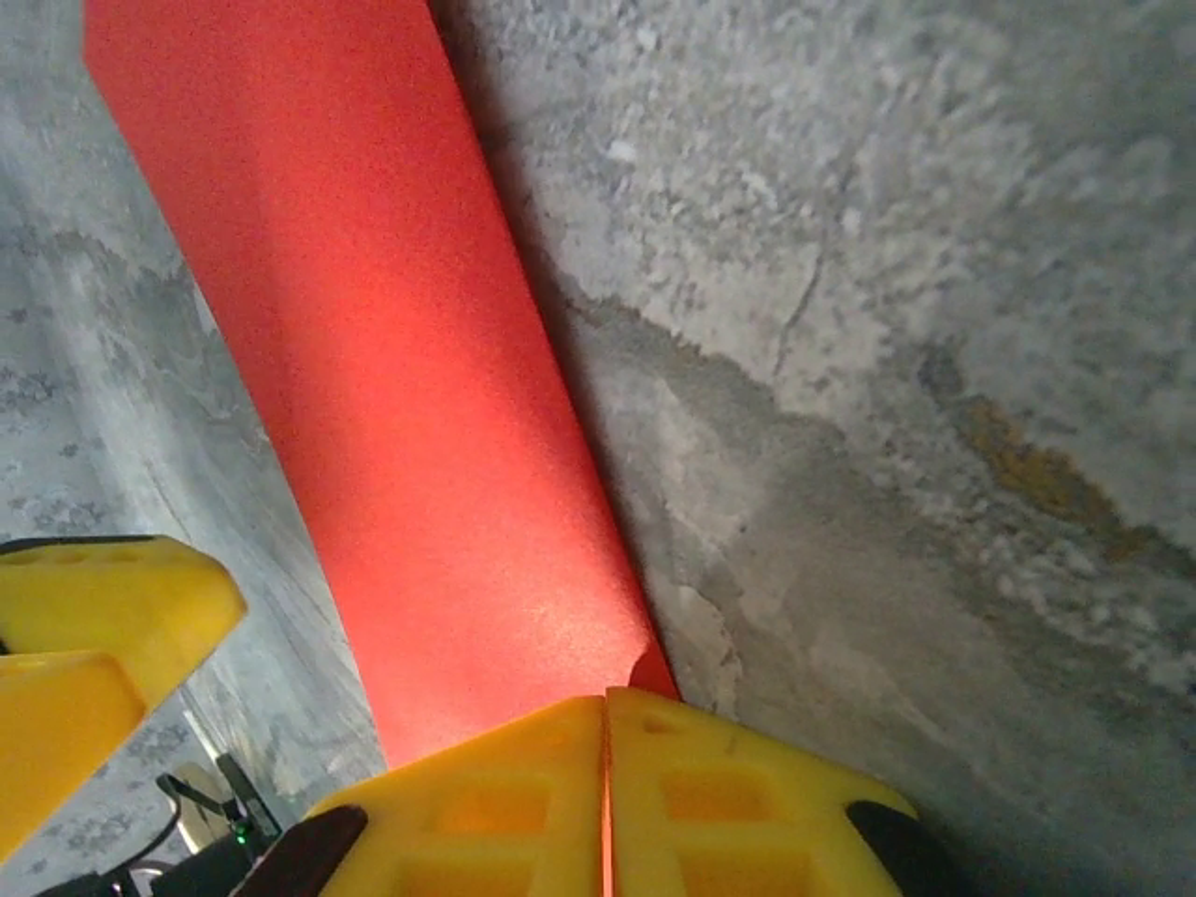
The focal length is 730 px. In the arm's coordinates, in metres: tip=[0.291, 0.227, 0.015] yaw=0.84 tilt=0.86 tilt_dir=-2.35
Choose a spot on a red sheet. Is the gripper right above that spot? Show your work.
Red sheet: at (296, 129)
Where the gripper would land: (625, 714)
Offset right in the image ≈ -0.056 m
Offset up in the image ≈ 0.072 m
Image right, in the arm's axes = (cos(yaw), sin(yaw)) = (cos(0.84), sin(0.84)) = (0.667, 0.745)
Image up, in the arm's axes = (-sin(yaw), cos(yaw)) = (-0.745, 0.667)
Move = offset right · image right + offset up · image up = -0.056 · (0.667, 0.745) + 0.072 · (-0.745, 0.667) = (-0.091, 0.006) m
New position = tip + move = (0.291, 0.227) + (-0.091, 0.006) = (0.200, 0.233) m
Distance to move = √((-0.091)² + 0.006²) = 0.091 m
Lined up (within 0.02 m)? 0.091 ≥ 0.02, so no
